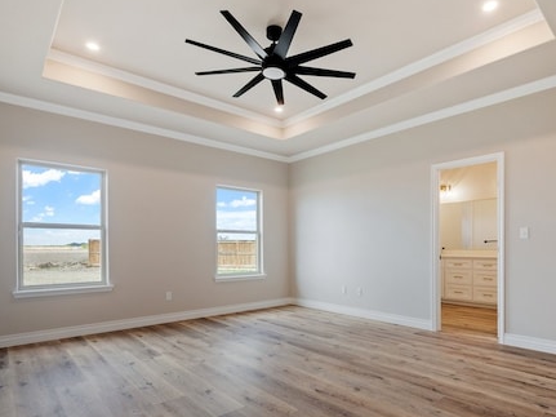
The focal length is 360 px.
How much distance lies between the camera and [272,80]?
11.7ft

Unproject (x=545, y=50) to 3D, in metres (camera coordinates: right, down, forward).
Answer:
(2.31, -1.36, 2.99)

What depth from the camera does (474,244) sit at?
22.3 feet

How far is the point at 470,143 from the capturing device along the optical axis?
4.16 m

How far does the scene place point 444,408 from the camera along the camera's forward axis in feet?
7.55

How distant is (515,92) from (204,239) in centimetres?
451

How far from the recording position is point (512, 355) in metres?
3.30

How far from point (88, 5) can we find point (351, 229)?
412cm

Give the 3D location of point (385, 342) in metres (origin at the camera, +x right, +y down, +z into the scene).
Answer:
(1.22, 1.51, 3.91)

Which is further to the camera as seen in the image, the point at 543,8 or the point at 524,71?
the point at 524,71

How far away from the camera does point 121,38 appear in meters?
3.60

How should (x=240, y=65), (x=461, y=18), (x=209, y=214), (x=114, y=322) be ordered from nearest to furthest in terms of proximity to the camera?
1. (x=461, y=18)
2. (x=240, y=65)
3. (x=114, y=322)
4. (x=209, y=214)

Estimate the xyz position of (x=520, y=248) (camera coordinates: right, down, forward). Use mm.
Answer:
(2594, 427, 3627)

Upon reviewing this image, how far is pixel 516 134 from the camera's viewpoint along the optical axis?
12.3 ft

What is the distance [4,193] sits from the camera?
425 cm

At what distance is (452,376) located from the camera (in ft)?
9.39

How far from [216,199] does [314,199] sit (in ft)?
5.49

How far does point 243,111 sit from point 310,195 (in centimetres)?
191

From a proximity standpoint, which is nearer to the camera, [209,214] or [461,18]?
[461,18]

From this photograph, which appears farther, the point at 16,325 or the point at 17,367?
the point at 16,325

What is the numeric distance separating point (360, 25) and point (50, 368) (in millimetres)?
4141

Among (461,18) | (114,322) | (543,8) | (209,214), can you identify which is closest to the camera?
(543,8)

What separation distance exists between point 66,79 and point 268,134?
2.64m
